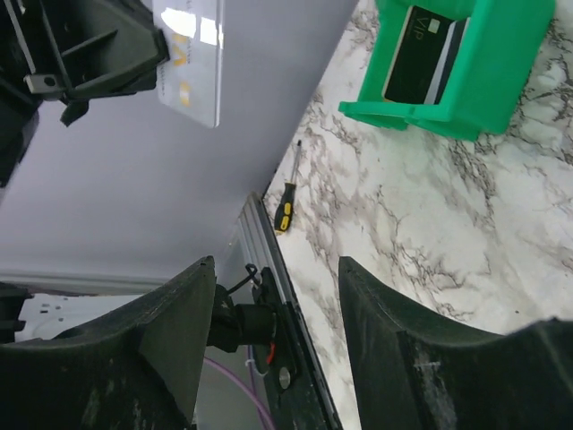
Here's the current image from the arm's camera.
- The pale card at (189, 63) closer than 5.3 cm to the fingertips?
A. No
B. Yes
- A. No
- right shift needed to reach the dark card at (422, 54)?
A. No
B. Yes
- B. Yes
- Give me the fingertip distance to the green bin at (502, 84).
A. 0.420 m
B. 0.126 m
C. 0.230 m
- C. 0.230 m
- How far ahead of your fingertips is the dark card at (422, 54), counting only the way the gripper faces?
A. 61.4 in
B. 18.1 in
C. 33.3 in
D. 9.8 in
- D. 9.8 in
